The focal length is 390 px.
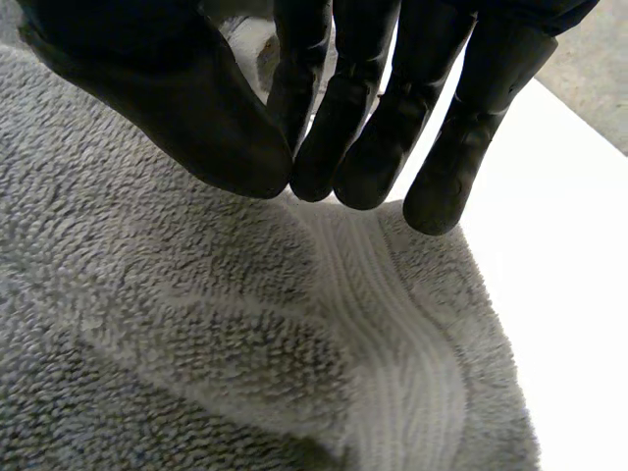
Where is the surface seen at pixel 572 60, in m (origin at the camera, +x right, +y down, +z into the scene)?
(0.379, -0.249, 0.554)

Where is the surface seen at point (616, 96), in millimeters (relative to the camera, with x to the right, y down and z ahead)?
(408, -181, 510)

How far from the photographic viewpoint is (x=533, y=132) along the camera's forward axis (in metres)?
0.41

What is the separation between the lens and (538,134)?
0.42 meters

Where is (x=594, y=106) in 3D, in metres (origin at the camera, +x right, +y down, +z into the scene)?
(0.395, -0.175, 0.533)

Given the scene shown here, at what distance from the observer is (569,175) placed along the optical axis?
14.68 inches

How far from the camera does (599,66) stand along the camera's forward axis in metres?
0.53

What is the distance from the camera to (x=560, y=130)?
18.07 inches

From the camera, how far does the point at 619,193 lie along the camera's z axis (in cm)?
39.5

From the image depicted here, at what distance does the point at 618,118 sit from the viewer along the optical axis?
50.9cm

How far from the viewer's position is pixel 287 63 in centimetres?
14.4

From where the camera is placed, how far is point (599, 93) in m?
0.53
